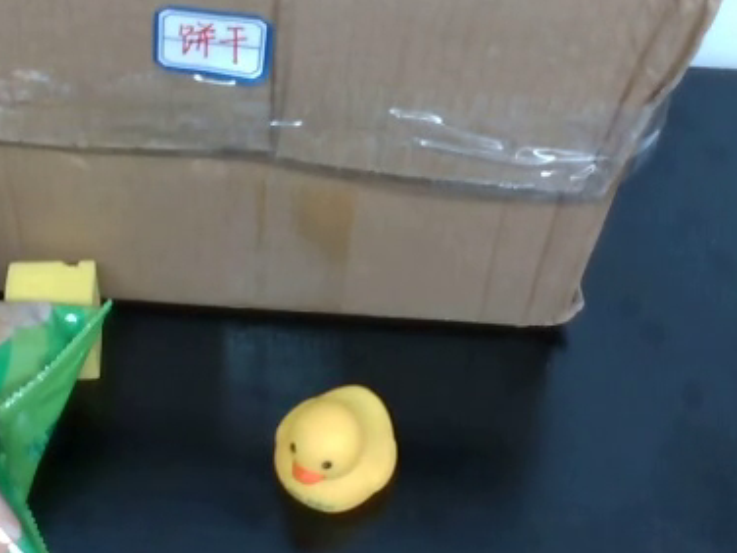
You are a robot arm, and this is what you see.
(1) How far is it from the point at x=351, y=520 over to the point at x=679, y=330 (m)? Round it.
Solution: 0.18m
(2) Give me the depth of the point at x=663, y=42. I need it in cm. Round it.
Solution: 40cm
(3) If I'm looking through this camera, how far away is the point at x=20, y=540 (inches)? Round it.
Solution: 15in
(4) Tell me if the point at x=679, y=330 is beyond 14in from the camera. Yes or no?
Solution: yes
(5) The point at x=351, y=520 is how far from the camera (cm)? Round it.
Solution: 46cm
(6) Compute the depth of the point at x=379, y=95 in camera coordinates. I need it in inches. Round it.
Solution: 16in
